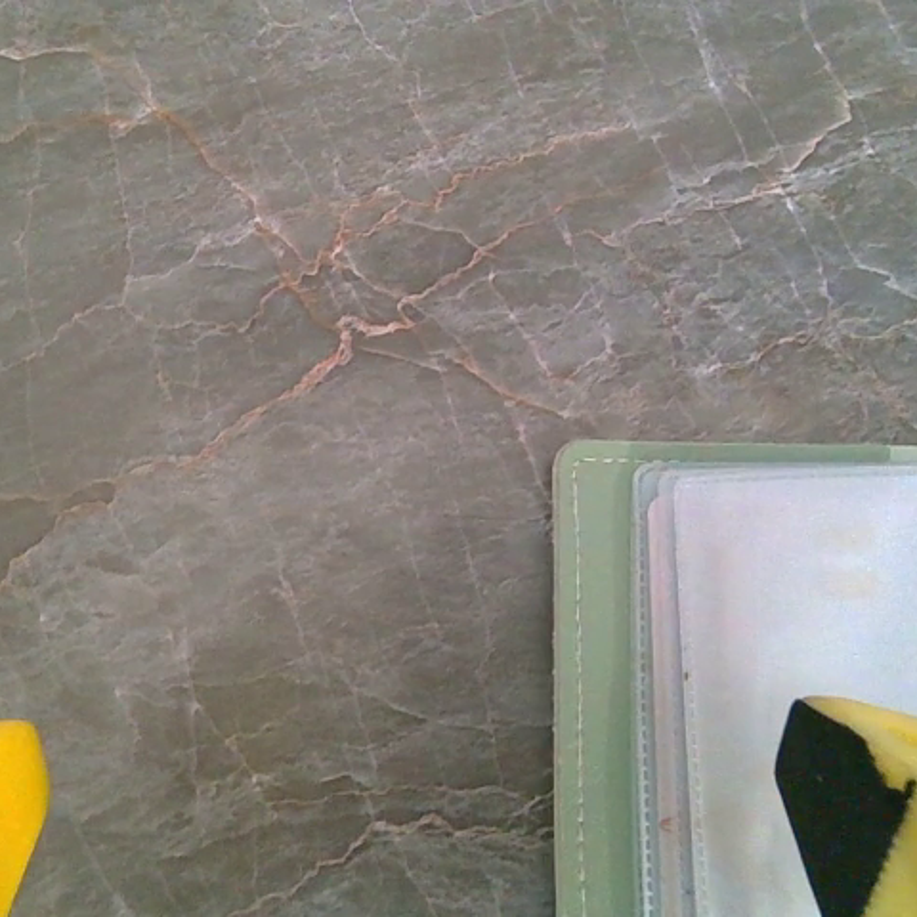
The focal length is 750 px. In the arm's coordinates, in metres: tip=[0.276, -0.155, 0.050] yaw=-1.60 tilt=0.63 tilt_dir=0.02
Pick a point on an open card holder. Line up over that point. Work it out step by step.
Open card holder: pixel (595, 669)
Going straight down, the gripper lands at: (419, 697)
Offset right in the picture ≈ 0.031 m
Offset up in the picture ≈ 0.004 m
Picture right, in the arm's axes = (cos(yaw), sin(yaw)) = (cos(-1.60), sin(-1.60)) = (-0.029, -1.000)
Picture up, in the arm's axes = (-sin(yaw), cos(yaw)) = (1.000, -0.029)
Move = offset right × picture right + offset up × picture up = 0.031 × (-0.029, -1.000) + 0.004 × (1.000, -0.029) = (0.003, -0.031) m
Target = tip + move = (0.276, -0.155) + (0.003, -0.031) = (0.279, -0.186) m
Length of the move = √(0.003² + (-0.031)²) = 0.031 m
Lined up already (within 0.02 m)? 0.031 ≥ 0.02, so no
